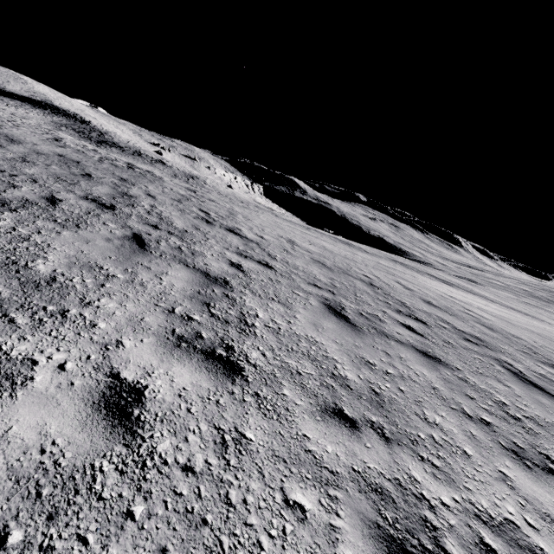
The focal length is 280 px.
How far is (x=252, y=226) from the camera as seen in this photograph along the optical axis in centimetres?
1146

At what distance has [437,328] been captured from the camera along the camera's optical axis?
6949mm

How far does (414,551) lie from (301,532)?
796mm

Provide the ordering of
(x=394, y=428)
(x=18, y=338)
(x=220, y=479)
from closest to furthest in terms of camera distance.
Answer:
(x=220, y=479) < (x=18, y=338) < (x=394, y=428)

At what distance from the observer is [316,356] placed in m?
3.75

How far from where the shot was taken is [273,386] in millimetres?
2895

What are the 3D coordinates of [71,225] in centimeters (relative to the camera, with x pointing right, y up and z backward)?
(-369, 92, -497)

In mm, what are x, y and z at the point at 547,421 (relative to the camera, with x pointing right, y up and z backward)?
(4192, -2234, -4293)

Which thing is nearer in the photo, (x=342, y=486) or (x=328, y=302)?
(x=342, y=486)

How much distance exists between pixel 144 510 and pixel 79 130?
293 feet

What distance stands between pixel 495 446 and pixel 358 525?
8.08ft

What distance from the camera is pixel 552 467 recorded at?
323 centimetres

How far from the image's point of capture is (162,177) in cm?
1698

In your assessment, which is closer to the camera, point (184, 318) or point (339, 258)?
point (184, 318)

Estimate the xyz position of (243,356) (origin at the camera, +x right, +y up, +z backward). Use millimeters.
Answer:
(-384, -914, -3195)

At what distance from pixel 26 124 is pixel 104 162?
741cm

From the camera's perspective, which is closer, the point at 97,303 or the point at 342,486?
the point at 342,486

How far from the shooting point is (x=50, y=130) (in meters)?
18.2

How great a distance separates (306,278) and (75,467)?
5912 mm

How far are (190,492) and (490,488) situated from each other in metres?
2.76

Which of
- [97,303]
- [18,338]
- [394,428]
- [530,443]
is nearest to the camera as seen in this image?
[18,338]

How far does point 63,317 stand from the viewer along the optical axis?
278 centimetres

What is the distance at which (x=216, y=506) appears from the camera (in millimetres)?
1669
